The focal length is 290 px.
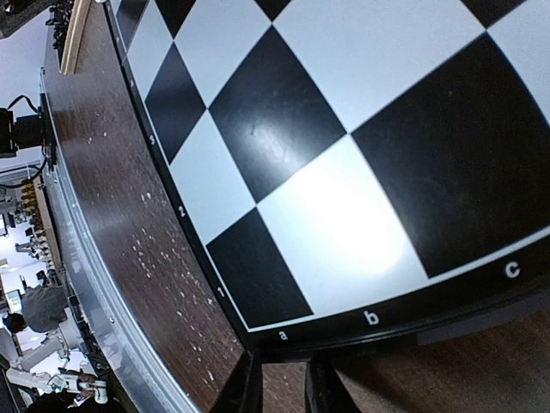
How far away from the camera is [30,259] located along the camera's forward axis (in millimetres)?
2643

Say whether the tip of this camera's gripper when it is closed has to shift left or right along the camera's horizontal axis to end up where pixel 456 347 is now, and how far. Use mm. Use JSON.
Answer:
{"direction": "right", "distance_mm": 47}

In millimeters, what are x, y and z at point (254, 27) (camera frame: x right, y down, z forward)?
(-6, -42, 60)

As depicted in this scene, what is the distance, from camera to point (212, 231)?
3.53 inches

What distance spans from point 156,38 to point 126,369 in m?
0.504

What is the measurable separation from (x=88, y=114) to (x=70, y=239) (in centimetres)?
33.0

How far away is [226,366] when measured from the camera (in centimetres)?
14.6

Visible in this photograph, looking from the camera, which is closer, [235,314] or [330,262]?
[330,262]

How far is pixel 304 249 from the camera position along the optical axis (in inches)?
2.63

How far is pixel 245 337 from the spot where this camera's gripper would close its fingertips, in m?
0.016

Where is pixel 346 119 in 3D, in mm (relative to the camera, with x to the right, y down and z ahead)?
(13, -16, 53)

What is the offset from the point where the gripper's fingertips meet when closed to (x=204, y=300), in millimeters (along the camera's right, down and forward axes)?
(-40, -6, 48)

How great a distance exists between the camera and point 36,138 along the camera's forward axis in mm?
402

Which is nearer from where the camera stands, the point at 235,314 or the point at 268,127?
the point at 268,127

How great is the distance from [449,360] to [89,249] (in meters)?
0.386

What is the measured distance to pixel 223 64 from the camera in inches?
2.75

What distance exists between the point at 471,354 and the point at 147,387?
1.348 ft

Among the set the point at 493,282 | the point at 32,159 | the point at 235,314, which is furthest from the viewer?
the point at 32,159

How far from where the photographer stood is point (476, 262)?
0.139ft

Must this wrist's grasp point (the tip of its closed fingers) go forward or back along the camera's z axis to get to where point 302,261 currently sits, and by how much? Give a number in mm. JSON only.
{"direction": "back", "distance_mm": 24}

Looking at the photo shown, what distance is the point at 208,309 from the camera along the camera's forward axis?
140 mm

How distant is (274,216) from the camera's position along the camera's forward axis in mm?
70

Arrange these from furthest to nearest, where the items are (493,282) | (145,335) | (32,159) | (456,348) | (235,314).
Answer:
(32,159)
(145,335)
(235,314)
(456,348)
(493,282)

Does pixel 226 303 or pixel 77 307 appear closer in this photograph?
pixel 226 303

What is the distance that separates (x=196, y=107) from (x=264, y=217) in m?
0.039

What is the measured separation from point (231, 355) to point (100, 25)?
0.251 metres

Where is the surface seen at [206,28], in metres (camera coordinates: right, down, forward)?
(-0.021, -0.050, 0.071)
